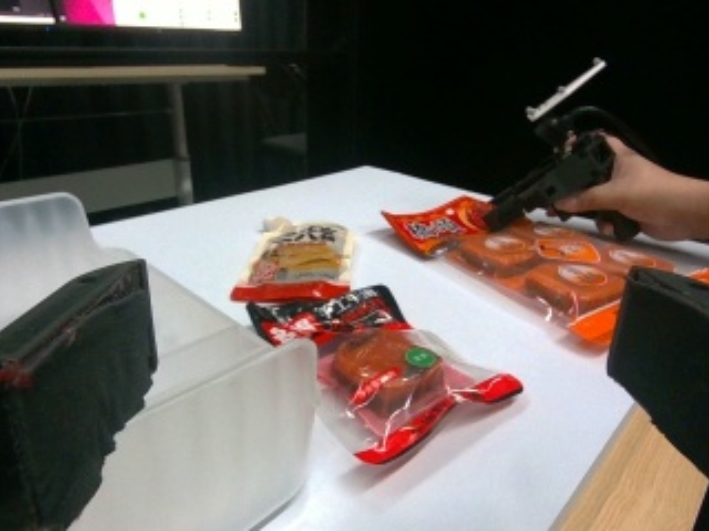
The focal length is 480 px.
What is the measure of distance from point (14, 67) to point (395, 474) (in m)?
1.176

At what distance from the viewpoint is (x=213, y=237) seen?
496 millimetres

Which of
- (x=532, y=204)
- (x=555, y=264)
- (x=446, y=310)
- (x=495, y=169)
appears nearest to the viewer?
(x=446, y=310)

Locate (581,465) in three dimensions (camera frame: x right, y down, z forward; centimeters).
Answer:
(11.1, 9.8, 23.8)

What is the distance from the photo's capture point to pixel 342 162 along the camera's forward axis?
5.696ft

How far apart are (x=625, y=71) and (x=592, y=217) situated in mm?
727

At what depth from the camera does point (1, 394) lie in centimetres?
5.2

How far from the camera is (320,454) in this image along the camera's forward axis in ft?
0.776

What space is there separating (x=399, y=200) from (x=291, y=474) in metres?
0.483

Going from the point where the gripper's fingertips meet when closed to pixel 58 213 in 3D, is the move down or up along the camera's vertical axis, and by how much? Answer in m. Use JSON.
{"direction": "up", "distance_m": 0.041}

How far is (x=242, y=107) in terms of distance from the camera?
98.53 inches

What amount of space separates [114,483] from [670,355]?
0.135 metres

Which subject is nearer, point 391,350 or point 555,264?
point 391,350

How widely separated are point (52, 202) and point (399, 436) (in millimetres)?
257

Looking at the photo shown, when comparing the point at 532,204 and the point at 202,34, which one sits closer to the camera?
the point at 532,204

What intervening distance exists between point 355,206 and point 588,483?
42.6cm

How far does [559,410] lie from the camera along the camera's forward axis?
10.84 inches

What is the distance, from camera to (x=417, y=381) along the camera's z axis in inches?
10.18

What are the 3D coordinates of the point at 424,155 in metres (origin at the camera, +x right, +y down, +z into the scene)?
(0.217, -0.345, 1.522)

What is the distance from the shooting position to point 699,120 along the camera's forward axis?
0.955 m

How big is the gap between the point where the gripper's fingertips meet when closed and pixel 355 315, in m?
0.221

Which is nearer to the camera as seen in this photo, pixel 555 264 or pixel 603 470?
pixel 603 470

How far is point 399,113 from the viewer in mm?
1559

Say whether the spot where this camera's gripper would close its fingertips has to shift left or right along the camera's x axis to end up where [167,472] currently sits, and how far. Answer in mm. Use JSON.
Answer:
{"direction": "left", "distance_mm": 62}

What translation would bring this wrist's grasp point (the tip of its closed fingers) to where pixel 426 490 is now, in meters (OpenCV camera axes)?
(0.027, 0.095, 0.106)

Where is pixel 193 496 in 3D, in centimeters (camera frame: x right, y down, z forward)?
(-5.3, 7.6, 15.6)

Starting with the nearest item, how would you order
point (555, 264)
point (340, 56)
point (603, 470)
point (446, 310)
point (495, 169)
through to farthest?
point (603, 470)
point (446, 310)
point (555, 264)
point (495, 169)
point (340, 56)
